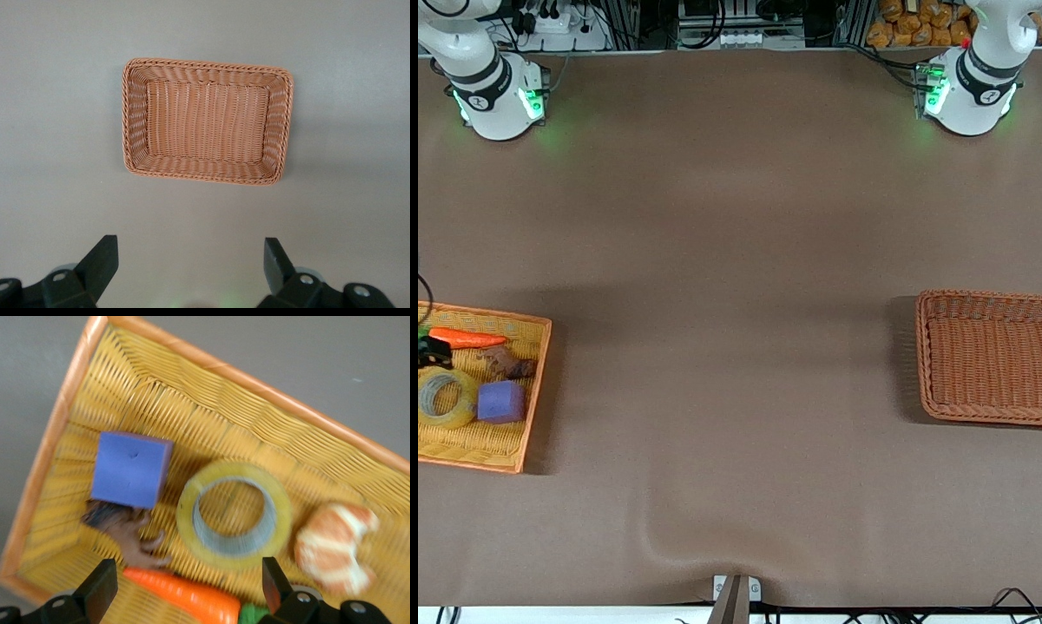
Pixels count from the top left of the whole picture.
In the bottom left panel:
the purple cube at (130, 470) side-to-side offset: 5.7 cm to the left
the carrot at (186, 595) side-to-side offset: 1.1 cm to the left
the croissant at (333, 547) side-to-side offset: 13.7 cm to the right
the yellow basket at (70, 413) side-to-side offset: 11.0 cm to the left
